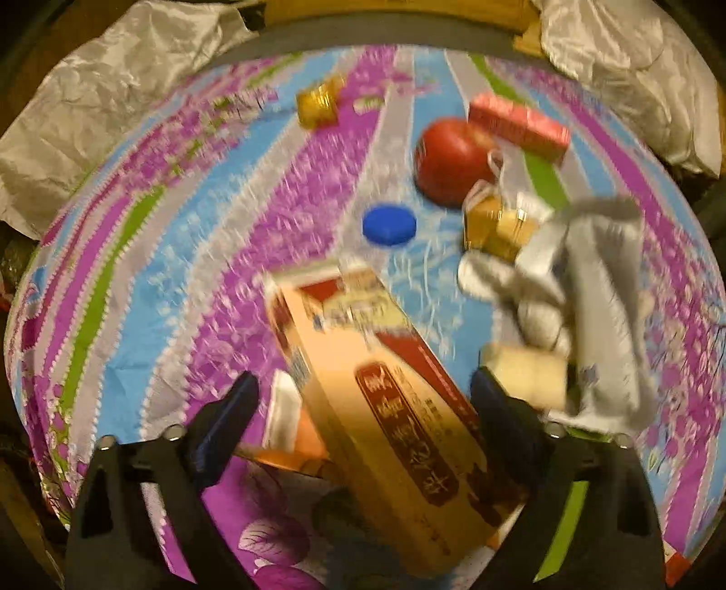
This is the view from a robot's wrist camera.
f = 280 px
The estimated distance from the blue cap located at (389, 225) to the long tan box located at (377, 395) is 0.13 meters.
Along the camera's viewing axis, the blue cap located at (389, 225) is 0.19 meters out.
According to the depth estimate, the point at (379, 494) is 0.08 meters from the camera.
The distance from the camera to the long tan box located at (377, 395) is 0.10 meters.
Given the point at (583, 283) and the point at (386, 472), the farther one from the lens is the point at (583, 283).
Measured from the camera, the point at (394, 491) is 0.08 meters away.
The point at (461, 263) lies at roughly 0.18 meters from the camera.
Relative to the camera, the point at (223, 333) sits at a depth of 0.17 meters.
